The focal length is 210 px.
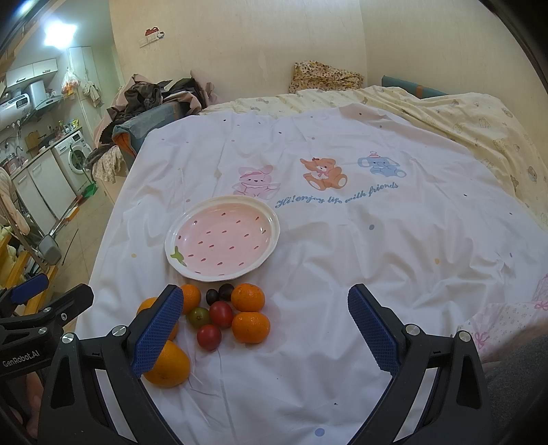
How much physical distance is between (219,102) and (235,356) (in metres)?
1.581

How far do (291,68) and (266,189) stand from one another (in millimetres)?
1489

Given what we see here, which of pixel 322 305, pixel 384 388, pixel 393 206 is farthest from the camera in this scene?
pixel 393 206

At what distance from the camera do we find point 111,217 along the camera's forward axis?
0.439 m

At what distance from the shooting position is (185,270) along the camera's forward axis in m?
0.299

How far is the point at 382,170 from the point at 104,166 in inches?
40.59

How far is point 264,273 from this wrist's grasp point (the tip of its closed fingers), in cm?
18.3

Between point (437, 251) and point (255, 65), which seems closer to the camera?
point (437, 251)

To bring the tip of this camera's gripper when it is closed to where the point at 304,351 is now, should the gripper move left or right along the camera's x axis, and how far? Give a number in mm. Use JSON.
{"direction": "right", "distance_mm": 41}

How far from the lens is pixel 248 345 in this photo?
222 millimetres

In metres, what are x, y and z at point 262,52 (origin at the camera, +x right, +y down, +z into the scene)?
(-0.027, -1.368, 1.224)

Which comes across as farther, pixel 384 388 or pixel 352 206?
pixel 352 206

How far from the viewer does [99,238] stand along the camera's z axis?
4.159ft

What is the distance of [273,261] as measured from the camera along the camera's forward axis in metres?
0.322

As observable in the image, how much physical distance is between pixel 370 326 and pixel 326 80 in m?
1.813

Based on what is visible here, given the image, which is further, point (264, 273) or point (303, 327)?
point (264, 273)

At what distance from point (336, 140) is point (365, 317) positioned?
61.7cm

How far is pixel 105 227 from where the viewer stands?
136.1 centimetres

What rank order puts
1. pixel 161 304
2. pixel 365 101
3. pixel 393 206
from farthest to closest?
pixel 365 101 → pixel 393 206 → pixel 161 304

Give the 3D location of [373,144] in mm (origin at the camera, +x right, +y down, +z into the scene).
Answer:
(335, -258, 558)

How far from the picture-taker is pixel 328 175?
0.466m

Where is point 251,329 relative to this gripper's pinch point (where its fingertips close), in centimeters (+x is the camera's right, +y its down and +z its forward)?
(-1.6, 7.6, 8.8)

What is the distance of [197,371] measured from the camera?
197mm

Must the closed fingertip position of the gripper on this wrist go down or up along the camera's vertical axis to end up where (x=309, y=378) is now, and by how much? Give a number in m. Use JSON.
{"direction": "down", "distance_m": 0.117}

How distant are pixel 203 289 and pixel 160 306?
8.44 inches

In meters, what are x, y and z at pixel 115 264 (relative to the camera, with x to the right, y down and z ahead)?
(-0.274, 0.066, 0.311)

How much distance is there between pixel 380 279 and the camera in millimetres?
263
